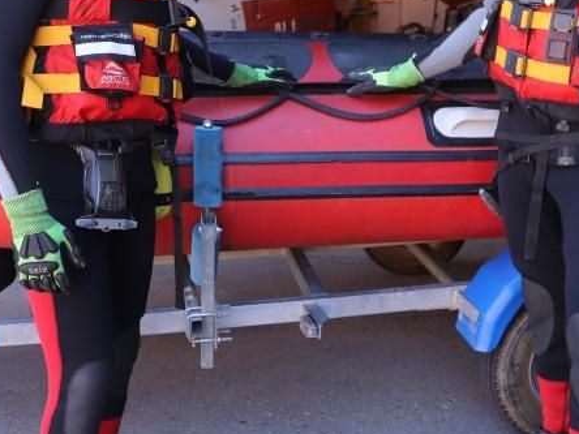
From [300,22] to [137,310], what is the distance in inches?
263

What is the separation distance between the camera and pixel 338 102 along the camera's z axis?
135 inches

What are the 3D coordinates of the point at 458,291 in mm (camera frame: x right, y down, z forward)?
(554, 243, 3476)

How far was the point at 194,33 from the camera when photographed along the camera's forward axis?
302cm

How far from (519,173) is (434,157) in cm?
62

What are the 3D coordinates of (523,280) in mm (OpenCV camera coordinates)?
(641, 175, 2894)

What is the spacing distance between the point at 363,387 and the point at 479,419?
1.56 feet

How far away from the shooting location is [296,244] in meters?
3.43

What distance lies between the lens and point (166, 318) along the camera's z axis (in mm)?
3195

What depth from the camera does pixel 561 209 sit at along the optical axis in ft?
8.86

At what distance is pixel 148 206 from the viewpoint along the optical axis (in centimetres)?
259

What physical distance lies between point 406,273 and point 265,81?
1.88m

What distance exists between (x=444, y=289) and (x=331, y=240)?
406 mm

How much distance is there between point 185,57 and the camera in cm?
278

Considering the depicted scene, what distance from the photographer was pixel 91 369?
249 centimetres

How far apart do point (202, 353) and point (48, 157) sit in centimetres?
95

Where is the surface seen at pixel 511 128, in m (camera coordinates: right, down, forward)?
(0.59, -0.23, 2.79)

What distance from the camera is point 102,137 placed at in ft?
7.91
